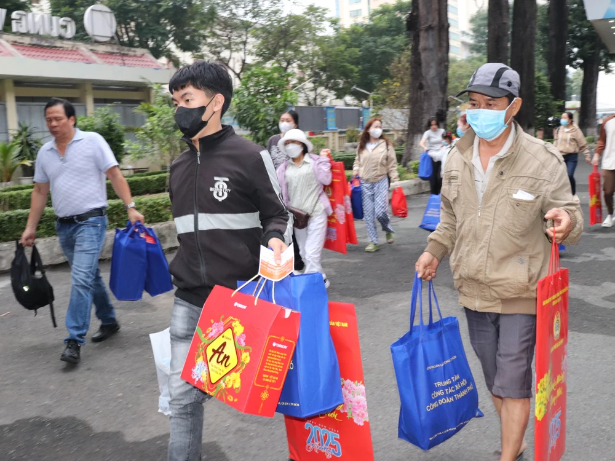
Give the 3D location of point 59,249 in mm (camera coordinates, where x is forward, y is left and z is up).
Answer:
(8570, 3120, -236)

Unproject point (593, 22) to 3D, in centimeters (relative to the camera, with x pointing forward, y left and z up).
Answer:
(2142, -900, 654)

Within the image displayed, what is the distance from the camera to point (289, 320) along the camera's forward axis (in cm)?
251

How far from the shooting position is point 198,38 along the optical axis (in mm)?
36031

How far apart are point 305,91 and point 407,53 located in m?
11.8

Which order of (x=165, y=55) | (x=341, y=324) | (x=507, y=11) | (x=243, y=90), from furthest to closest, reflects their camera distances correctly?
(x=165, y=55) → (x=507, y=11) → (x=243, y=90) → (x=341, y=324)

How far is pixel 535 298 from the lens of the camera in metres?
2.85

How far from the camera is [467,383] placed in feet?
9.93

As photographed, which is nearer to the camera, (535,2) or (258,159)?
(258,159)

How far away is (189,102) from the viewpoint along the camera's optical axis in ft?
9.32

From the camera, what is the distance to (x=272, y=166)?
2.97m

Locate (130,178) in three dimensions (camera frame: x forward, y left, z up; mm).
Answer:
(16078, 4170, 1226)

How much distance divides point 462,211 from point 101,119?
1800 centimetres

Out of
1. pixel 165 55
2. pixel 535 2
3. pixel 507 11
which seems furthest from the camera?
pixel 165 55

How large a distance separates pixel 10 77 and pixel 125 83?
16.4ft

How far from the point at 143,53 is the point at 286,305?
27.8 meters

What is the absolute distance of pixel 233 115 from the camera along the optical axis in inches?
693

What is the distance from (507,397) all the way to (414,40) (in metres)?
15.1

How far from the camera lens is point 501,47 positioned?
20.0 meters

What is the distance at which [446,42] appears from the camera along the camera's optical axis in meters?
16.7

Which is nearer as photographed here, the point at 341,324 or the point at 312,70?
the point at 341,324

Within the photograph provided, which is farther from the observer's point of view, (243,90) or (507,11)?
(507,11)

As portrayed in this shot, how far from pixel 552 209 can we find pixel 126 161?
69.7ft
